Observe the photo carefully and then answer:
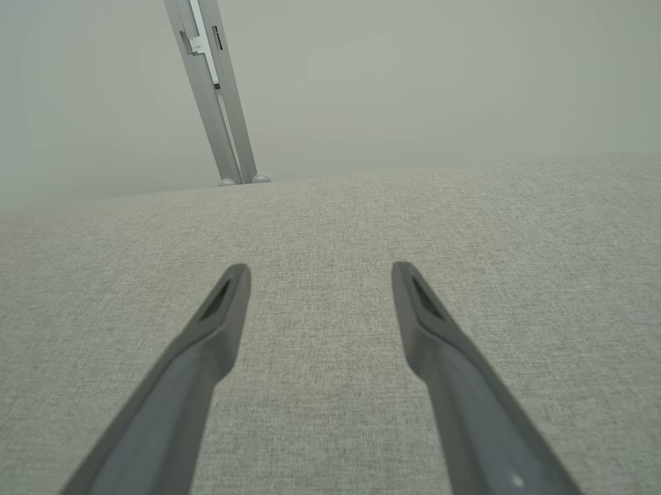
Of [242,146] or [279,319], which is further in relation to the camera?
[242,146]

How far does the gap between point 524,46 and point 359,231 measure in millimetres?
511

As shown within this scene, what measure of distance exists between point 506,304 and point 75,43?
732 mm

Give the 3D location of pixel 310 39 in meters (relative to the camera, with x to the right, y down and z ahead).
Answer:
(-0.032, -0.332, 0.558)

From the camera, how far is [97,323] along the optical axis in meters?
0.212

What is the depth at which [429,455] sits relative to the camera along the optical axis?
0.466 feet

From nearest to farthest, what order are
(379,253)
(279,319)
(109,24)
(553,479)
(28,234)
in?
1. (553,479)
2. (279,319)
3. (379,253)
4. (28,234)
5. (109,24)

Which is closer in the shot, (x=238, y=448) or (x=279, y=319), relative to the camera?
(x=238, y=448)

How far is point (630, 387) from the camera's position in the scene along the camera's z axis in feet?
0.518

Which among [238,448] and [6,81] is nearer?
[238,448]

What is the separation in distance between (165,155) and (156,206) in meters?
0.373

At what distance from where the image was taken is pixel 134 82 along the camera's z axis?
58.9cm

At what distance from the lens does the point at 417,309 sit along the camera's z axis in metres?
0.089

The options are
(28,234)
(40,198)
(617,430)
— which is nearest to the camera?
(617,430)

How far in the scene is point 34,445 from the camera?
154 mm

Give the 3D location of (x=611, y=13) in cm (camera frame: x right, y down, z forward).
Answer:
(42.9, -35.6, 54.0)

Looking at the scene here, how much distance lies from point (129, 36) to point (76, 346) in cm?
56.6

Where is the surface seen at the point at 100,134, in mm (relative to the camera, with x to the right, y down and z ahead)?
(-438, -216, 639)

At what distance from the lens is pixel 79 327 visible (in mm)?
210

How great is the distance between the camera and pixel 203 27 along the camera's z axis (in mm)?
547

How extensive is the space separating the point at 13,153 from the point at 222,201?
0.633 meters

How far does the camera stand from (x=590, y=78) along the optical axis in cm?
59.6

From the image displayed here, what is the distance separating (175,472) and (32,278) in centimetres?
29.0
